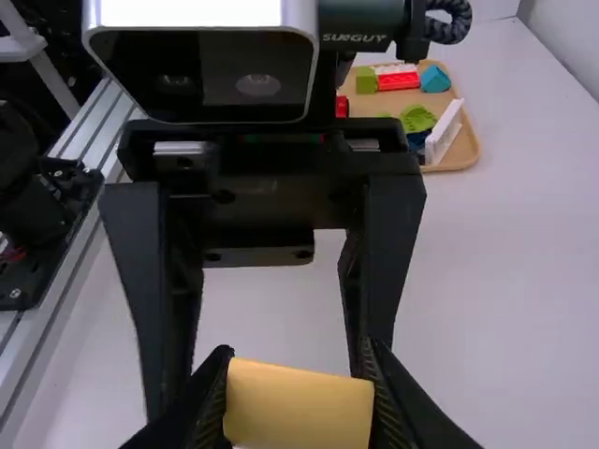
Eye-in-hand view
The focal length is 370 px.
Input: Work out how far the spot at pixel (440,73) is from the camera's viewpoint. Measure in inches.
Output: 22 inches.
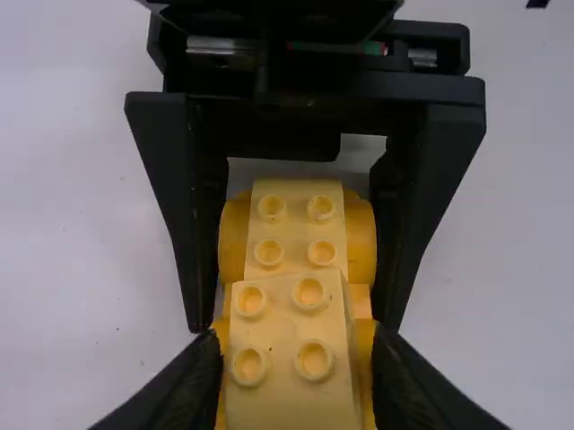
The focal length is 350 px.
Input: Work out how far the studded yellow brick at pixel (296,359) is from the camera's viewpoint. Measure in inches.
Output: 3 inches.
